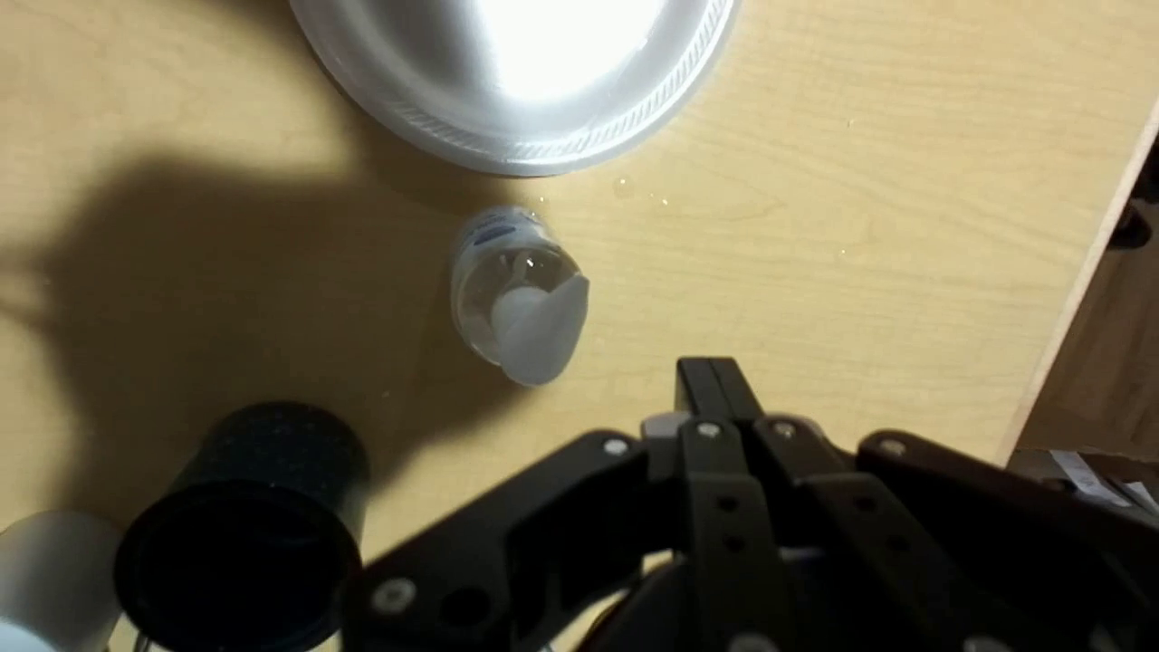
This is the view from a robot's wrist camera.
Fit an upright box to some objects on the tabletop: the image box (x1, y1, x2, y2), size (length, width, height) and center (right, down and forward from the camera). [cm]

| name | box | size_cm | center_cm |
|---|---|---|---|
| clear plastic bottle | [451, 206, 589, 385] | [5.0, 4.5, 13.9] | [-3.4, -2.6, 30.1] |

